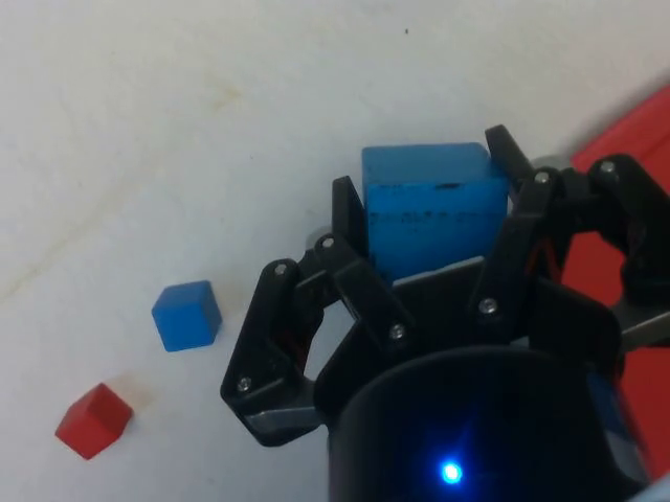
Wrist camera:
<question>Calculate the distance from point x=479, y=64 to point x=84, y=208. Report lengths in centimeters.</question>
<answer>23.2 cm</answer>
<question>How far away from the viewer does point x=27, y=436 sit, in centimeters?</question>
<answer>43.1 cm</answer>
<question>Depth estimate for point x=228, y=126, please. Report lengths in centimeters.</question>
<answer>34.5 cm</answer>
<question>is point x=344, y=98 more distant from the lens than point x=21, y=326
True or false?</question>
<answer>false</answer>
